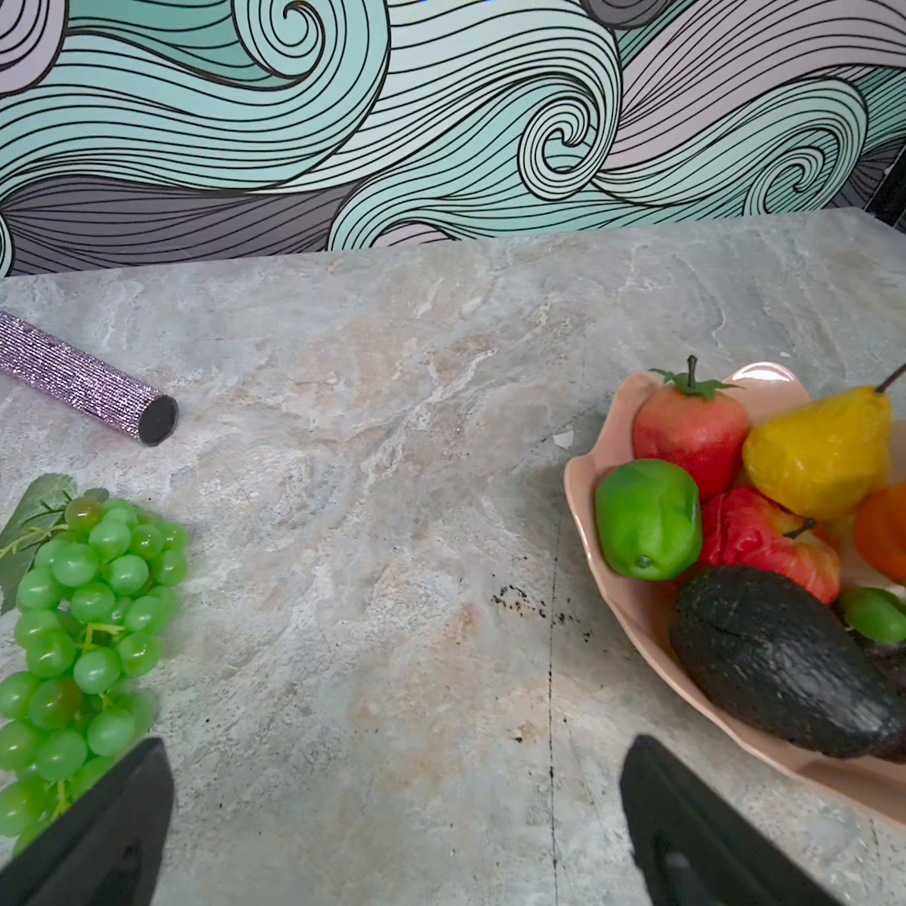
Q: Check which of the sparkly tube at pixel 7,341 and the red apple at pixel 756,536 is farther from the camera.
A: the sparkly tube
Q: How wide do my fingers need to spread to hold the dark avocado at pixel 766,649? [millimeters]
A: 53 millimeters
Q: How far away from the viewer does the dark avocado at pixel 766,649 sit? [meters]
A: 0.193 meters
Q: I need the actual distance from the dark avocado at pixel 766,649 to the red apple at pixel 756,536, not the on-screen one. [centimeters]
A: 6.4 centimeters
